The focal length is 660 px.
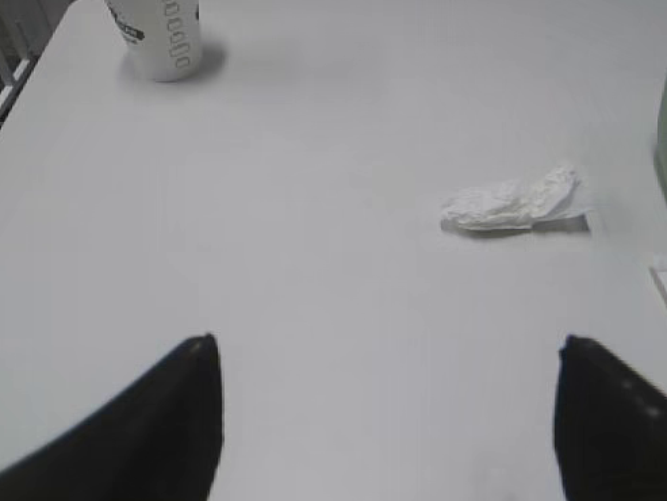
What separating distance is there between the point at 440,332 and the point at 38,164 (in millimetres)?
327

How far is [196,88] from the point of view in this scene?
0.572m

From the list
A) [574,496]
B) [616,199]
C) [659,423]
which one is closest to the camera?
[659,423]

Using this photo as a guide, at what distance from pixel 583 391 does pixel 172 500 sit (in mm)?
63

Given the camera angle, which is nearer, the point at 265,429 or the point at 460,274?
the point at 265,429

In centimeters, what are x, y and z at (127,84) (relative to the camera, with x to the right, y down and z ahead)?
(-17.6, -14.2, 57.7)

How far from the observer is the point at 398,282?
1.422 feet

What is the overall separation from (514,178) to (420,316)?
146mm

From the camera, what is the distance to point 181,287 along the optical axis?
0.437m

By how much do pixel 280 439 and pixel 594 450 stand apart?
11.34 inches

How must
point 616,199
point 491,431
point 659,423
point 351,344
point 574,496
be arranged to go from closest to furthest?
point 659,423 → point 574,496 → point 491,431 → point 351,344 → point 616,199

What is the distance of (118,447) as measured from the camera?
8.5 cm

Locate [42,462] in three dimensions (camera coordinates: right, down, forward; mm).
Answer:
(-34, 25, 82)

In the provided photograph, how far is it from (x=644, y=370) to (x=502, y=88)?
0.904ft

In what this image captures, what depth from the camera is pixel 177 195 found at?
0.491m

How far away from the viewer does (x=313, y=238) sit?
459 mm

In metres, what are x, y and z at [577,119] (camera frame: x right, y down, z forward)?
(0.200, -0.107, 0.530)

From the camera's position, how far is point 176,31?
1.788 feet

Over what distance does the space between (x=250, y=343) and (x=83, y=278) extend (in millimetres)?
123

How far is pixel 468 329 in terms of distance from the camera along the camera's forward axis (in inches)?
16.10

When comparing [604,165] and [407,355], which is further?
[604,165]

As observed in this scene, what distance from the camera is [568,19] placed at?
62.7cm
